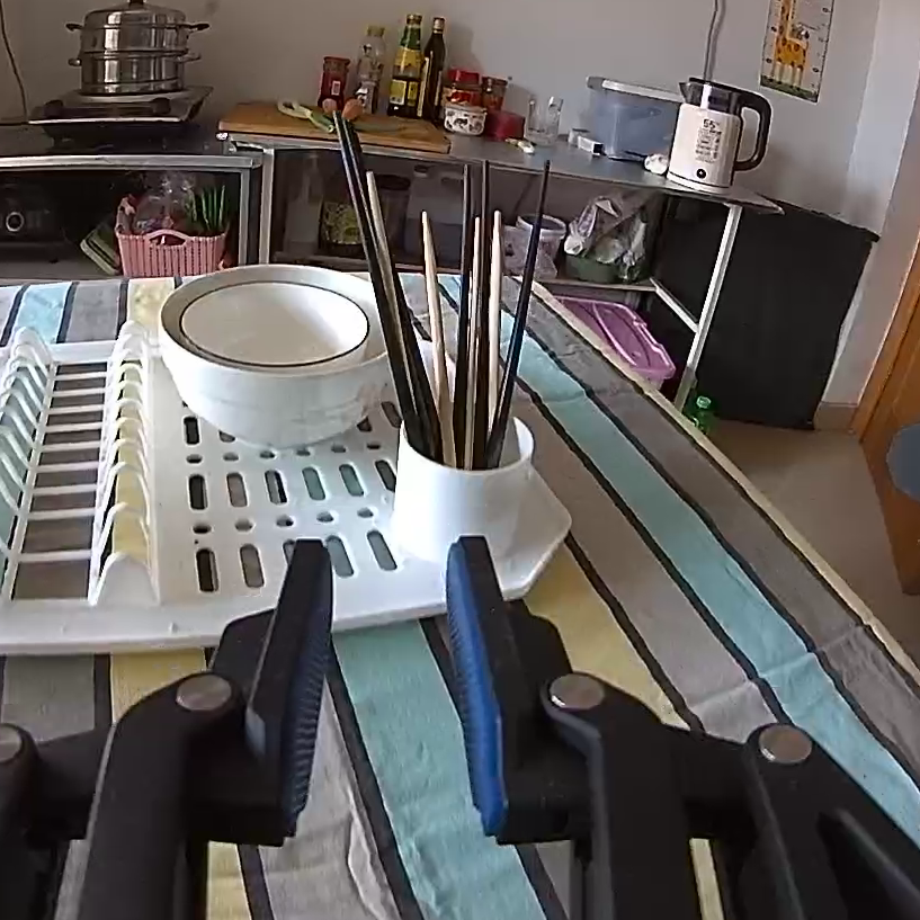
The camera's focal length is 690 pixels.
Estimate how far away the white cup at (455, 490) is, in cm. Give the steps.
Actual span ~ 6.0 cm
Edge pixels: (396, 488), (525, 493)
Span in pixels = sqrt((525 - 396)**2 + (493 - 488)**2) = 129 px
Depth = focal length * actual span / span in pixels = 690 * 6.0 / 129 = 32.1 cm
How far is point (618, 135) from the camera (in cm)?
138.2
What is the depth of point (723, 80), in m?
1.494
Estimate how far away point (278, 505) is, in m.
0.352
